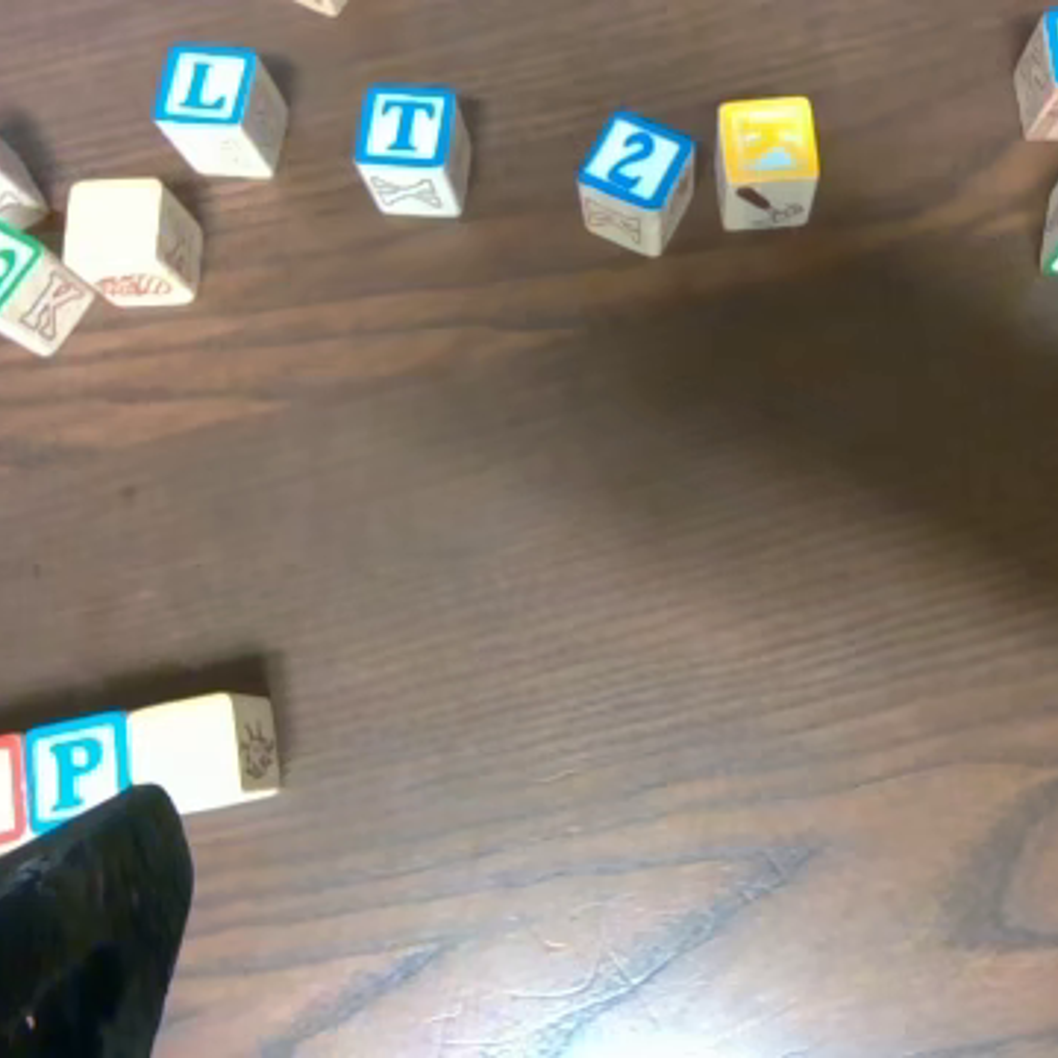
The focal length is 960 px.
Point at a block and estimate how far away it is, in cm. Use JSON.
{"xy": [415, 142], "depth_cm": 31.0}
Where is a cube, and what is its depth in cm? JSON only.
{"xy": [218, 116], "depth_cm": 31.3}
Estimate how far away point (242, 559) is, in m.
0.309
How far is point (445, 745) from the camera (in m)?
0.295
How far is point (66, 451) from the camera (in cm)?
31.9
